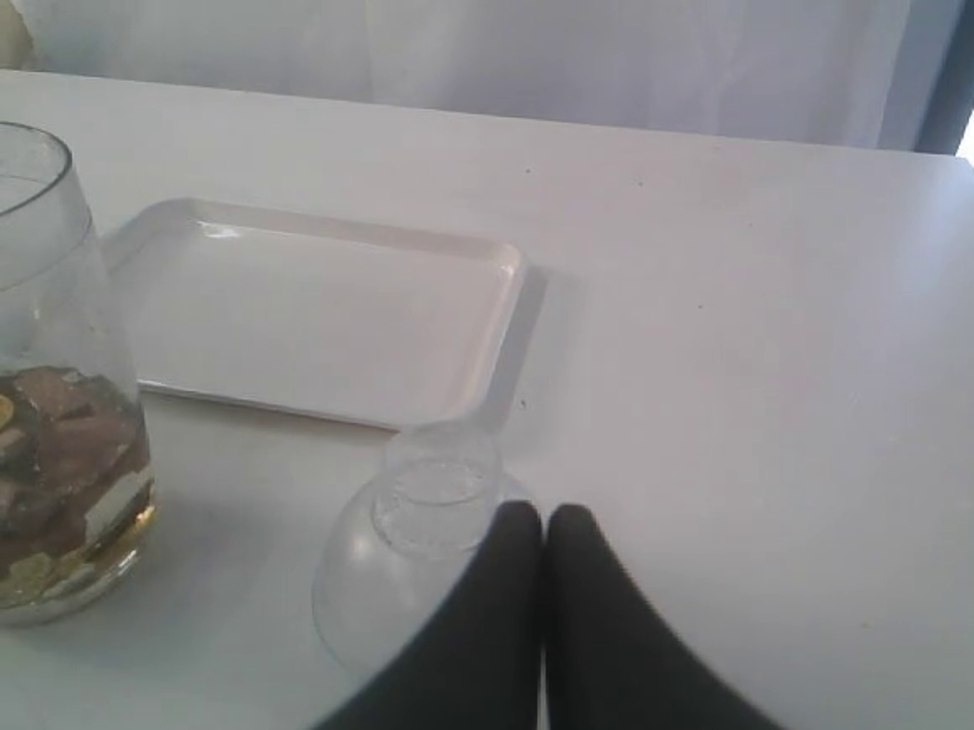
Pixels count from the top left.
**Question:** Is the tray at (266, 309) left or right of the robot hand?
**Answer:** Left

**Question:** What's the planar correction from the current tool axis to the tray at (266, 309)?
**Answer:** Left: 14.7cm; down: 5.6cm

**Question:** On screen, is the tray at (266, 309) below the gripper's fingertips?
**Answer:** No

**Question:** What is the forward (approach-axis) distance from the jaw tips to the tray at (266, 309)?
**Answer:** 34.5cm

